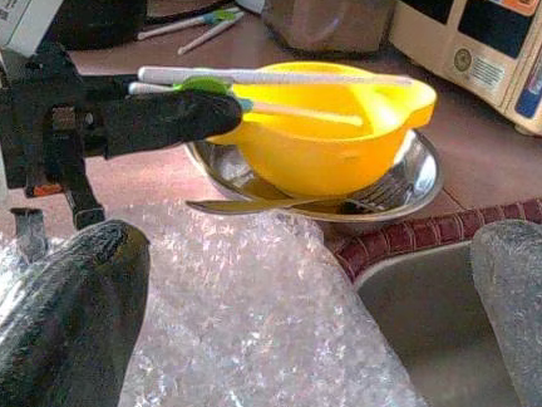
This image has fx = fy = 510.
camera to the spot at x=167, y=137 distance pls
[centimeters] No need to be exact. Estimated at 25 cm.
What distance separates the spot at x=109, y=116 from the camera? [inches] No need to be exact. Maybe 9 in.
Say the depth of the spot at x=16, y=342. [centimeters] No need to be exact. The depth is 6 cm.
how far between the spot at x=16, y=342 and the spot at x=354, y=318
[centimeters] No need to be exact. About 15 cm, straight-line.
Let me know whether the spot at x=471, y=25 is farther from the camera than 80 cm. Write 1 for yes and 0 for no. 0
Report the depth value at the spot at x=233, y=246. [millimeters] 218 mm, roughly.
